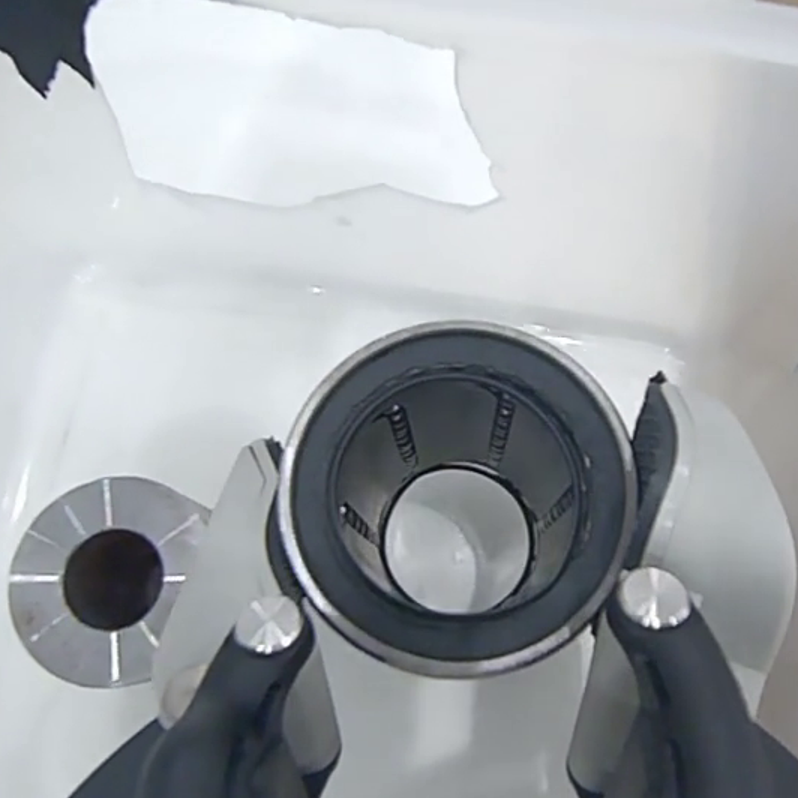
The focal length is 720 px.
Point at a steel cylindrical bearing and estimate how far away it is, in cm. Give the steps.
Position in the image: (309, 497)
Opposite edges: (279, 500), (635, 500)
Apparent span = 635 − 279 = 356 px
Real span ≈ 5.1 cm
Depth = focal length × real span ÷ apparent span = 720 × 5.1 ÷ 356 = 10.3 cm
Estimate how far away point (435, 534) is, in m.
0.179
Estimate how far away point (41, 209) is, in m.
0.180
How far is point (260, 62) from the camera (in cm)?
12.3
